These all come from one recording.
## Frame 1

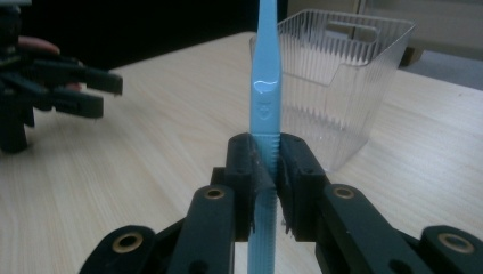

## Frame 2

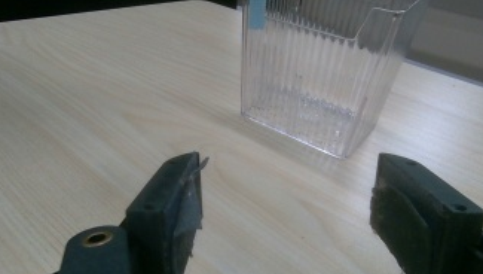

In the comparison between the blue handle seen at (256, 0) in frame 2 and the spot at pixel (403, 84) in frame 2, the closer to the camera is the blue handle seen at (256, 0) in frame 2.
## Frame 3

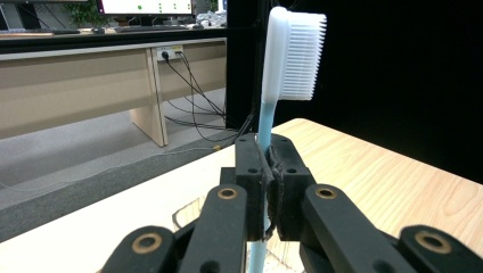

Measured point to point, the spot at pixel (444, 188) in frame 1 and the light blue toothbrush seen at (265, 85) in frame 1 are 214 millimeters apart.
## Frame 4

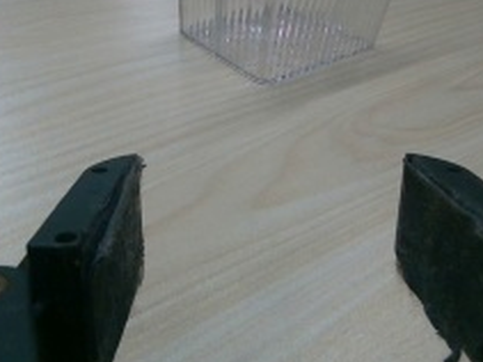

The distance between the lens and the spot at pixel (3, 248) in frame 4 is 158 millimeters.
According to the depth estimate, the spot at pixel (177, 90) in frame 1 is 389 millimeters from the camera.
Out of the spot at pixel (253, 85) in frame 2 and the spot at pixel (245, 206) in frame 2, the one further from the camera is the spot at pixel (253, 85) in frame 2.
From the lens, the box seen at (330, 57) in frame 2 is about 201 millimeters away.
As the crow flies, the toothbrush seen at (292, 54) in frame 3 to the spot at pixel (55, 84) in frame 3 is 1256 millimeters.
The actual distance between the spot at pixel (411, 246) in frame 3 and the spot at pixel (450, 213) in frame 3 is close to 400 millimeters.
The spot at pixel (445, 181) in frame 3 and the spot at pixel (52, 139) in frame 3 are 1987 millimeters apart.
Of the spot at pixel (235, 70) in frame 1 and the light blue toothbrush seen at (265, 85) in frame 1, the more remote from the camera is the spot at pixel (235, 70) in frame 1.
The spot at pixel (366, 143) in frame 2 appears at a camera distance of 254 millimeters.
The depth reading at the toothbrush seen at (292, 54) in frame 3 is 83 millimeters.
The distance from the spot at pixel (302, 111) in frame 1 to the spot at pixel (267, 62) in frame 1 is 142 millimeters.
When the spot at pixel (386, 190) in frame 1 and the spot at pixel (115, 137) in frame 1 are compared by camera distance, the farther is the spot at pixel (115, 137) in frame 1.
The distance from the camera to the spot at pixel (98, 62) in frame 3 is 1114 millimeters.
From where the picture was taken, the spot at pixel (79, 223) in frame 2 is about 169 millimeters away.
